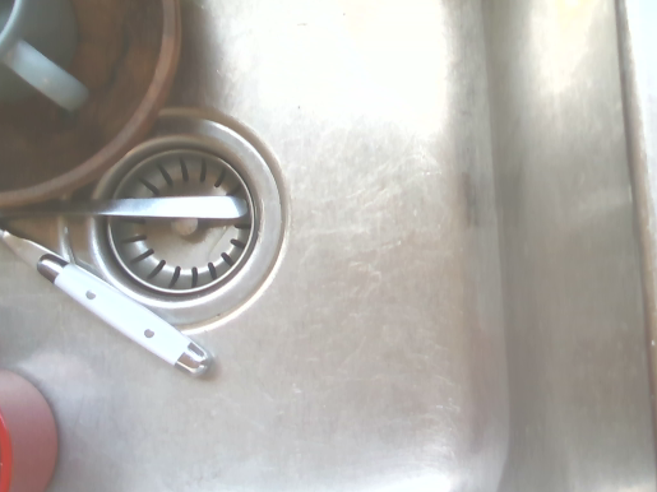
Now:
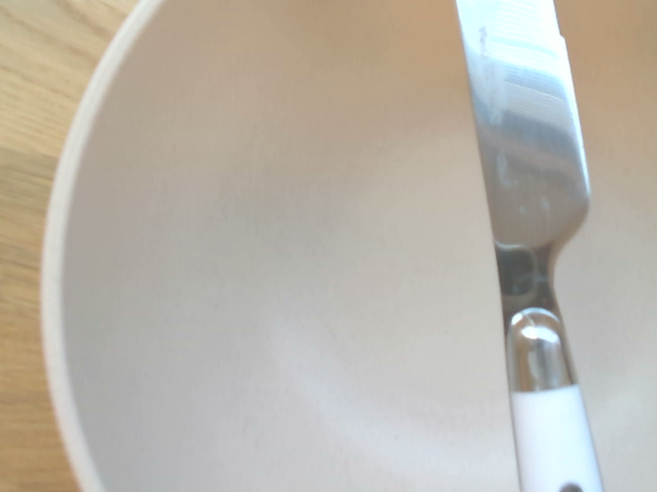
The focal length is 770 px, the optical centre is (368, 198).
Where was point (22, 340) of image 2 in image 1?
out of view
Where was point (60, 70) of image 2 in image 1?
out of view
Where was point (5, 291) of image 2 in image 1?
out of view
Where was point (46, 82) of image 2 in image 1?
out of view
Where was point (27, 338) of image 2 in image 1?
out of view
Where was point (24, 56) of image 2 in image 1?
out of view
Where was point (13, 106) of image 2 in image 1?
out of view
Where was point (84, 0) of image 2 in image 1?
out of view
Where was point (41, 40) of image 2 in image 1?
out of view
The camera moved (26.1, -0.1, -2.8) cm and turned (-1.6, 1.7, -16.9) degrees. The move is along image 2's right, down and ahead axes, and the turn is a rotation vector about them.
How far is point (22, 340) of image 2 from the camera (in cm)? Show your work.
Match in image 1: out of view, so can't triangulate
Depth by eye ≈ 24.0 cm
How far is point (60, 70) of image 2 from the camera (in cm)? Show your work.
Match in image 1: out of view, so can't triangulate
Depth by eye ≈ 24.7 cm
